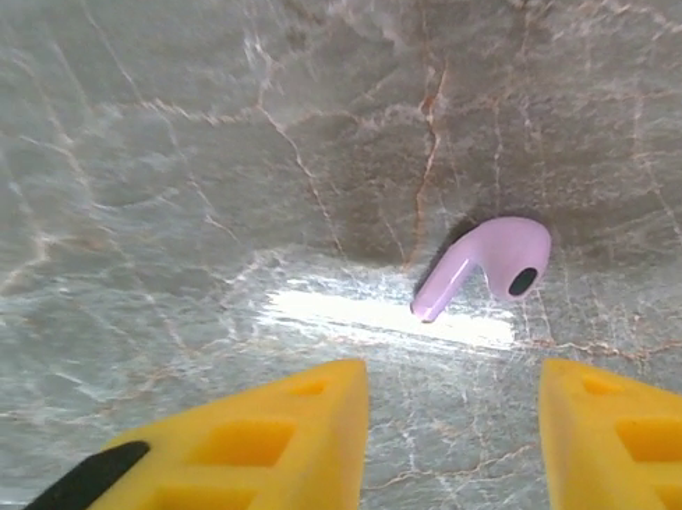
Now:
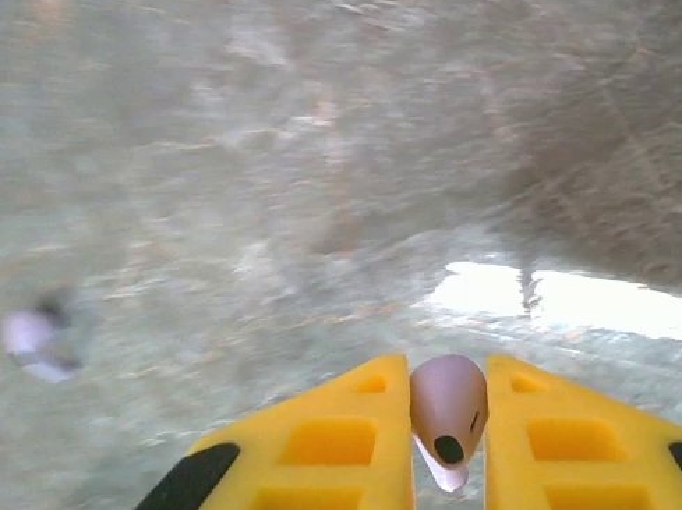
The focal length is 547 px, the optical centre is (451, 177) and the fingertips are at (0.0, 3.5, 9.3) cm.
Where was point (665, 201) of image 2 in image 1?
out of view
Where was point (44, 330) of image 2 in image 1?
out of view
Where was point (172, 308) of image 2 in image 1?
[78, 329]
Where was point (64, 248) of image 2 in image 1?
out of view
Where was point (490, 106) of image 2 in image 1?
[636, 131]
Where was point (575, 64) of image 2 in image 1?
out of view
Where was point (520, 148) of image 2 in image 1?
[652, 175]
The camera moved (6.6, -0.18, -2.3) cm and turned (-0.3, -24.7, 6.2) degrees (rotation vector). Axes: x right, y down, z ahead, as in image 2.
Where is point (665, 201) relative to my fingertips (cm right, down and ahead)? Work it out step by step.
Match in image 1: out of view, so can't triangulate
Depth ~ 9.6 cm
Right of the camera = (x - centre x) * depth / focal length = (665 - 451) * 9.6 / 547 = 3.8 cm
Down from the camera = (y - centre y) * depth / focal length = (201 - 177) * 9.6 / 547 = 0.4 cm
Offset = (right, down, depth) - fingertips = (3.8, 0.4, 9.6) - (0.0, 3.5, 9.3) = (3.8, -3.1, 0.3) cm
Would closing now pinch that exact spot? no
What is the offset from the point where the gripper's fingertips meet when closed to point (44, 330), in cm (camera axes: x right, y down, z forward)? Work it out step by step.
Match in image 1: out of view, so can't triangulate
Depth ~ 19.0 cm
Right of the camera ~ -14.4 cm
Down from the camera ~ 5.4 cm
Offset = (right, down, depth) - fingertips = (-14.4, 5.4, 19.0) - (0.0, 3.5, 9.3) = (-14.4, 1.9, 9.7) cm
Would closing now pinch that exact spot? no
